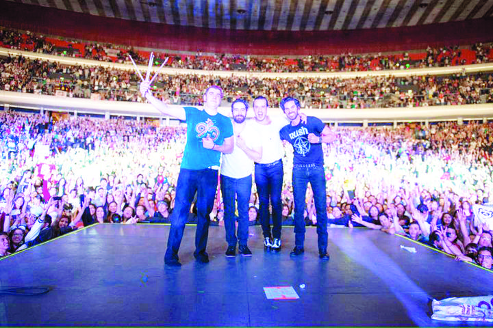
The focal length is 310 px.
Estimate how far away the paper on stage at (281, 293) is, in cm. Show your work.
Edges: (264, 293), (296, 293)
True size ≈ 21.6 cm
Apparent size = 296 − 264 = 32 px
Depth = focal length × true size ÷ apparent size = 310 × 21.6 ÷ 32 = 209.2 cm
